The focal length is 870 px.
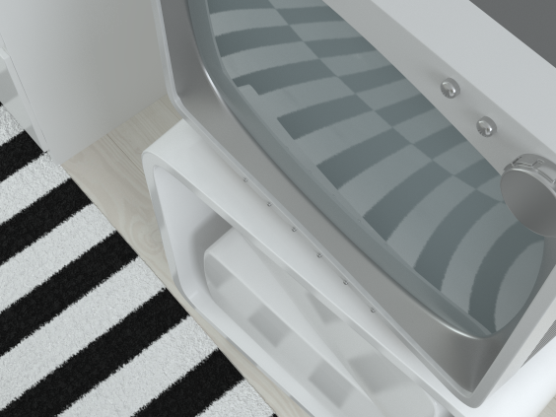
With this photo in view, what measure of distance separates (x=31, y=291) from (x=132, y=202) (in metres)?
0.21

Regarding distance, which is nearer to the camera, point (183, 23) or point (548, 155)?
point (548, 155)

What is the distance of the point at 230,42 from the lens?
700 millimetres

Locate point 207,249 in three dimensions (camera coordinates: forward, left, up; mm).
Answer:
(1061, 86, -50)

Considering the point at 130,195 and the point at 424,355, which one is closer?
the point at 424,355

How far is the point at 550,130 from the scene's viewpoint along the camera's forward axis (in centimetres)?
43

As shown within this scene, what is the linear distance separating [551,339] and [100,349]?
0.74 meters

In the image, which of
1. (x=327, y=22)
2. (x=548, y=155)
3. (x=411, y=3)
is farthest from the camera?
(x=327, y=22)

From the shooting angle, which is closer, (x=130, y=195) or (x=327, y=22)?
(x=327, y=22)

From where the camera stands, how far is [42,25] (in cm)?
118

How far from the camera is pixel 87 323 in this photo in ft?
4.23

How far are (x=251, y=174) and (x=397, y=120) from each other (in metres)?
0.27

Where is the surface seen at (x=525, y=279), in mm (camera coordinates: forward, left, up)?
(571, -161, -46)

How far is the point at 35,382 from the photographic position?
1246 mm

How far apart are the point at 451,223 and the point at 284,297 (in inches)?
18.1

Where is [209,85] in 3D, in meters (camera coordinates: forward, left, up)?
(0.82, 0.06, 0.11)

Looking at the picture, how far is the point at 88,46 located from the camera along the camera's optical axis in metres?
1.28

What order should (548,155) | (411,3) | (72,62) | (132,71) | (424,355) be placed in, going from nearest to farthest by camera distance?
(548,155)
(411,3)
(424,355)
(72,62)
(132,71)

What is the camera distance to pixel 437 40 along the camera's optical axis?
0.46m

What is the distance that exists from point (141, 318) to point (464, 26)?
0.92m

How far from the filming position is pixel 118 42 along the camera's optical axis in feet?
4.33

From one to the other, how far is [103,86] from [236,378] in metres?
0.50

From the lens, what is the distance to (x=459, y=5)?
0.47 metres
